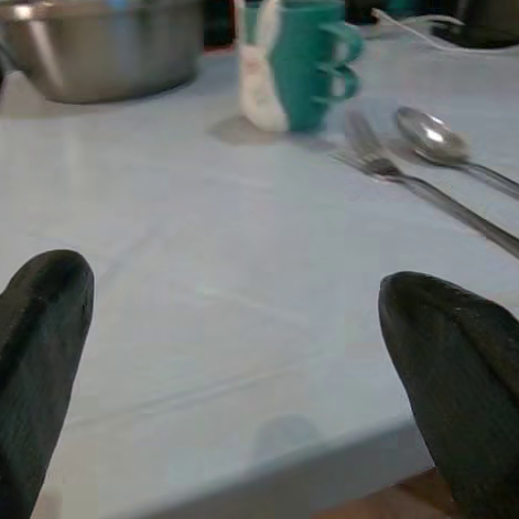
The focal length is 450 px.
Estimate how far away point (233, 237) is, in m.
0.26
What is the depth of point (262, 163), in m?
0.33
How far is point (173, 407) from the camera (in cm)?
16.2
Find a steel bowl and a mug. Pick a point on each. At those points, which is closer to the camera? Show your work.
Steel bowl: pixel (65, 58), depth ≈ 47.0 cm
Mug: pixel (293, 40), depth ≈ 32.0 cm
Compare the depths: 32.0 < 47.0
Closer to the camera: mug
